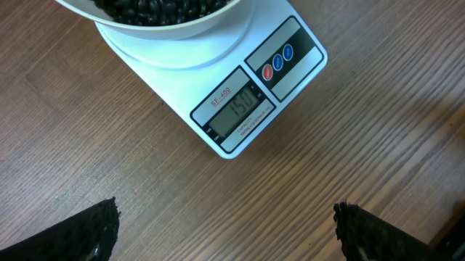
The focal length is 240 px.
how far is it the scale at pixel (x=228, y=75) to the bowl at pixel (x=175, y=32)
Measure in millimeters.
~85 mm

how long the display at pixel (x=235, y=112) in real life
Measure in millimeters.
~51 mm

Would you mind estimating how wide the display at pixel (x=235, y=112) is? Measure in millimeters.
~21 mm

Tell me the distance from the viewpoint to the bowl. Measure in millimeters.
~142 mm

